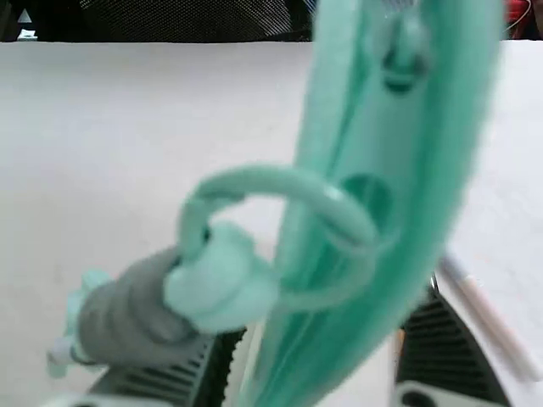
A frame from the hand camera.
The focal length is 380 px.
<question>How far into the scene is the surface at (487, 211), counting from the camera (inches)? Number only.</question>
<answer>12.7</answer>
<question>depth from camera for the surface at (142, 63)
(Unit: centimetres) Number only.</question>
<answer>40.3</answer>
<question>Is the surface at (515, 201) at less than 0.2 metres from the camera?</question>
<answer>No</answer>
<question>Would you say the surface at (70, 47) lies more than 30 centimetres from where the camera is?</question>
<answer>Yes</answer>
